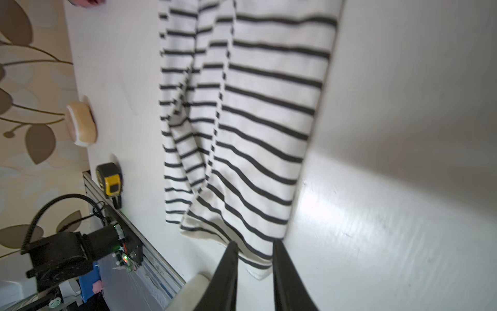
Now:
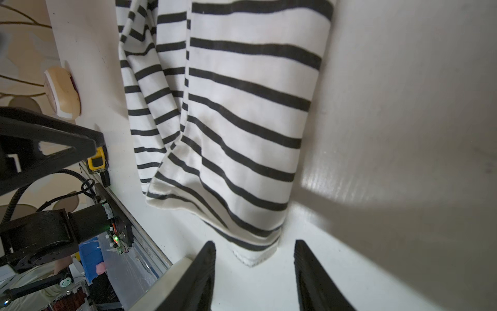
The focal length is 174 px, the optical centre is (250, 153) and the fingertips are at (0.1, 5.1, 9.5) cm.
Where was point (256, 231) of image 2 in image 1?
[263, 256]
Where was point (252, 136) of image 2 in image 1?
[262, 197]
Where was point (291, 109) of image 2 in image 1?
[285, 185]
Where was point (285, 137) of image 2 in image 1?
[282, 200]
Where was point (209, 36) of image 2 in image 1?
[232, 124]
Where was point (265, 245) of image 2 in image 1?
[269, 265]
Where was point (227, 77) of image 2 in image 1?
[244, 154]
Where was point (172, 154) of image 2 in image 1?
[200, 197]
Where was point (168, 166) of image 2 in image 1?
[197, 206]
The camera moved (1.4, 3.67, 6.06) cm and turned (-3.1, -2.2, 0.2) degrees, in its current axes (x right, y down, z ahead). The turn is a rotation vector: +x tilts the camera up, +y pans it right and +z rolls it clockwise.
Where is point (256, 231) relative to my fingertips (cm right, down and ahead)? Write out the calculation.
Match in image 1: (263, 256)
Lens distortion: small, but non-square pixels can throw off triangulation
Depth ≈ 10.9 cm
Right of the camera ≈ 0.3 cm
Down from the camera ≈ 4.6 cm
Offset = (right, down, depth) - fingertips = (0.3, 4.6, 10.9) - (0.1, 5.1, 9.5) = (0.2, -0.5, 1.4) cm
Is that point where the fingertips would close? maybe
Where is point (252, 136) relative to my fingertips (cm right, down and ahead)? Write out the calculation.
Match in image 1: (262, 197)
Lens distortion: small, but non-square pixels can throw off triangulation
Depth ≈ 9.7 cm
Right of the camera = (x - centre x) · depth / focal length = (252 - 250) · 9.7 / 174 = 0.1 cm
Down from the camera = (y - centre y) · depth / focal length = (136 - 153) · 9.7 / 174 = -0.9 cm
Offset = (right, down, depth) - fingertips = (0.1, -0.9, 9.7) - (0.1, 5.1, 9.5) = (0.0, -6.0, 0.2) cm
Is that point where the fingertips would close? no
